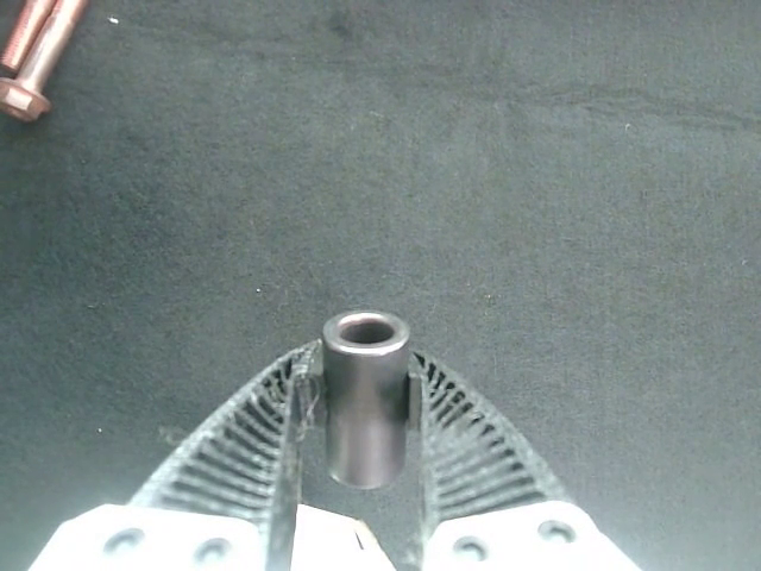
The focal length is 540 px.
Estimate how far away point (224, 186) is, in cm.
24.6
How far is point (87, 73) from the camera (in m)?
0.24
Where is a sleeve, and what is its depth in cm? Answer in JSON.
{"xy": [365, 416], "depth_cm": 12.2}
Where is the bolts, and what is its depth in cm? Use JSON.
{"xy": [26, 64], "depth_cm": 23.3}
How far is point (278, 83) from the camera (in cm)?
25.6
